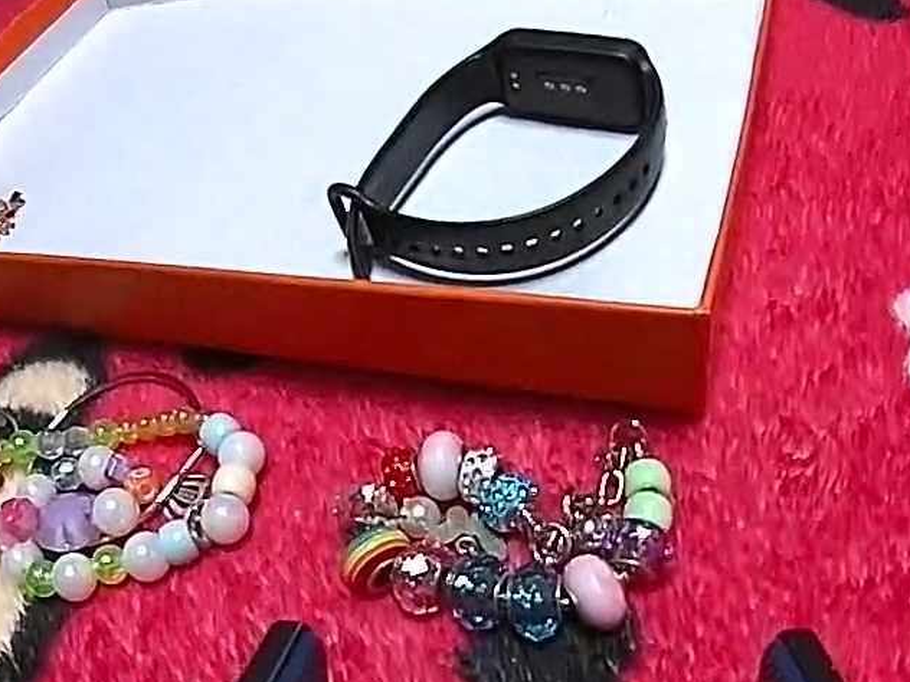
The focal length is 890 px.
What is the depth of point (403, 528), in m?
0.158
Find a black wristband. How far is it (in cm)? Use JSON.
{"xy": [552, 76], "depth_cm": 22.1}
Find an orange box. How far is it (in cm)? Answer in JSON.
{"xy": [520, 337], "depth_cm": 16.2}
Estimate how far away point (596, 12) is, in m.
0.267
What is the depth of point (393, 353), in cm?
17.7
